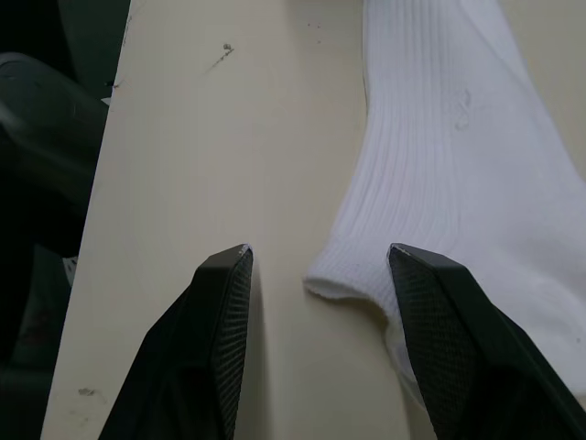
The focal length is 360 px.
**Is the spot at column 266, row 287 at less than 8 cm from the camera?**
nope

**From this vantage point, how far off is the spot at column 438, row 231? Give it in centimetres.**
around 11.5 cm

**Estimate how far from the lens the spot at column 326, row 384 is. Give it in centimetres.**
around 9.6 cm

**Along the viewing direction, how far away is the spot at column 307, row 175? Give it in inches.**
around 4.9 in

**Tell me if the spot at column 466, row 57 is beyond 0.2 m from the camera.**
nope

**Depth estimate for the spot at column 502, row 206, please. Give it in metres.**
around 0.123 m

